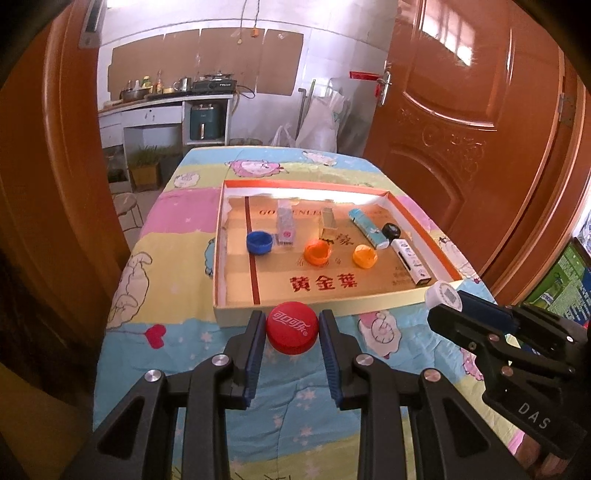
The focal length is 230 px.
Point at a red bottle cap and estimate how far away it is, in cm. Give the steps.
Pixel: (292, 324)
Opposite edges: (292, 301), (292, 354)
Span in the image = 354 − 301 = 53 px
Real span ≈ 2.9 cm
Distance from the camera = focal length × real span / span in the image = 230 × 2.9 / 53 = 12.6 cm
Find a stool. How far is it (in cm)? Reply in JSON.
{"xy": [124, 202], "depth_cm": 93.0}
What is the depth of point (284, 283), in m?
0.235
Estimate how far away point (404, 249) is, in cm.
29.1
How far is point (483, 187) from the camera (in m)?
0.462
